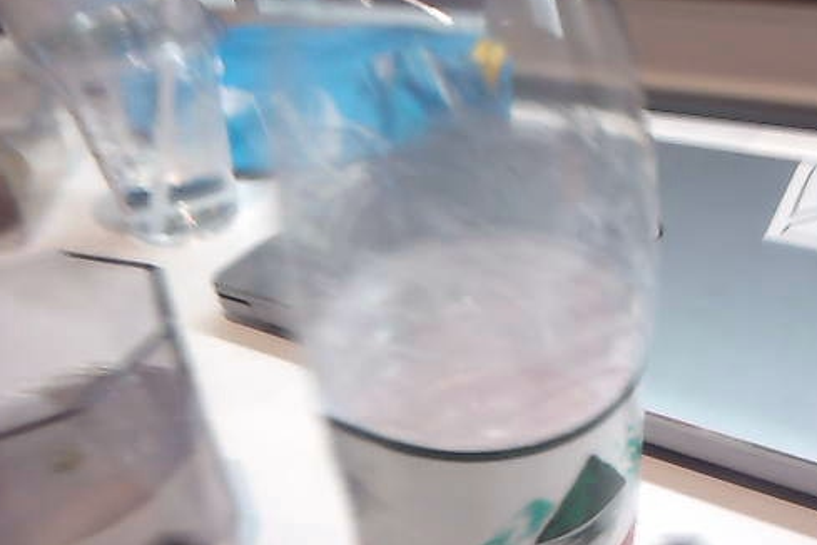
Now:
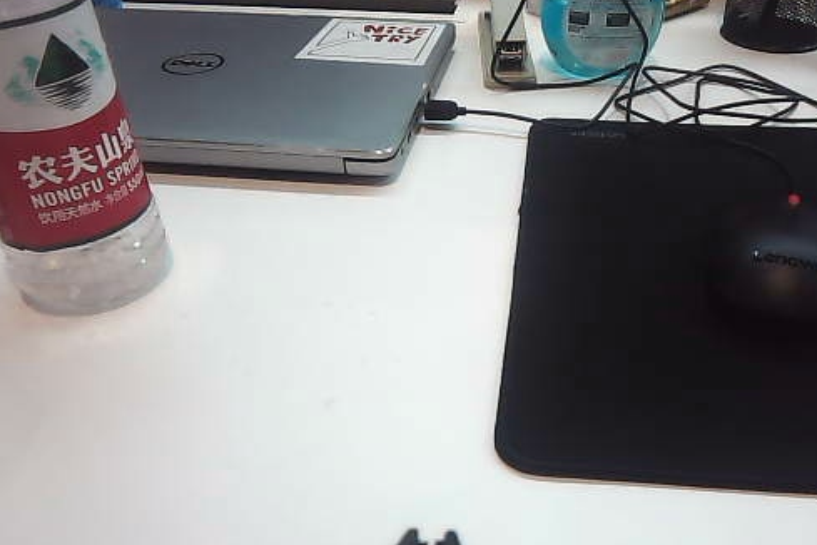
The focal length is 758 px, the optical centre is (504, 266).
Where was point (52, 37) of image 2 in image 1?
[591, 460]
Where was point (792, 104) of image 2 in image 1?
out of view
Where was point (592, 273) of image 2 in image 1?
out of view
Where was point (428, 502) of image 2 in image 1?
out of view
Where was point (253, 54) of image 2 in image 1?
[703, 220]
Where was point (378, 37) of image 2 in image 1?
out of view
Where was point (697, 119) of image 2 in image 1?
out of view
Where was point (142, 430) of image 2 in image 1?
out of view
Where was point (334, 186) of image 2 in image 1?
out of view
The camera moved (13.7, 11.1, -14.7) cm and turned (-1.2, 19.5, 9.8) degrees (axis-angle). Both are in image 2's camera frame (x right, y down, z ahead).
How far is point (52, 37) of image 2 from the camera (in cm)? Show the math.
Same point in image 1: (591, 460)
Lens distortion: small
Without the rotation = (591, 460) rotated by (1.2, -19.5, -9.8) degrees = (362, 450)
Shift in y = 450 - 37 = 413 px
Pixels from centre = 450 - 266 = 184 px
Depth = (focal length * move down - pixels from centre * move ahead) / shift = (758 * 11.1 - 184 * (-14.7)) / 413 = (8413.8 - (-2704.8)) / 413 = 11118.6 / 413 = 26.9 cm
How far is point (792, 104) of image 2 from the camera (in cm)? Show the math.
Same point in image 1: out of view, so can't triangulate
Depth: about 50.8 cm
